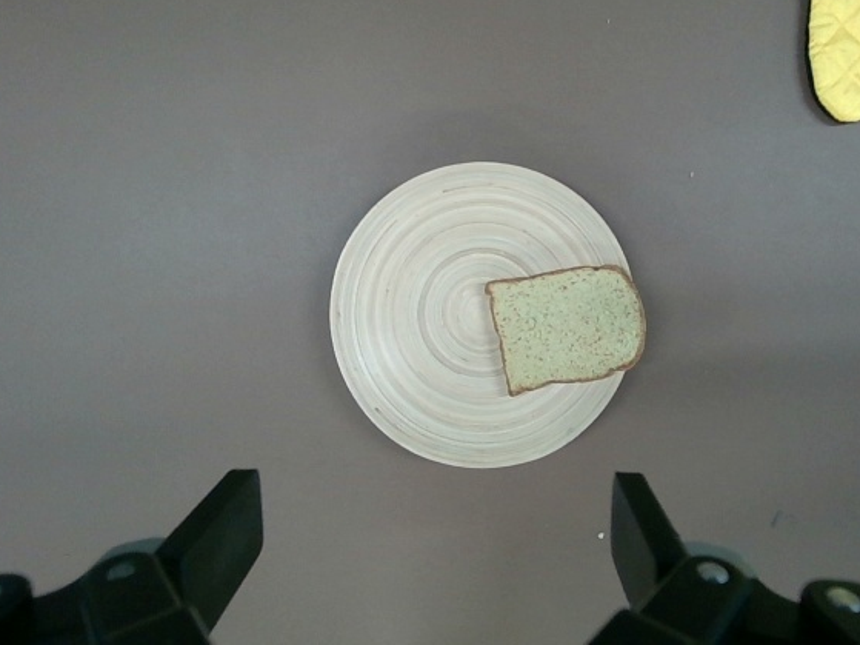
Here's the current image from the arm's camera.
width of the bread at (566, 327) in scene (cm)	14.5
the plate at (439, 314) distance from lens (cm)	62.1
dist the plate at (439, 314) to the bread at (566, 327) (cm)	13.2
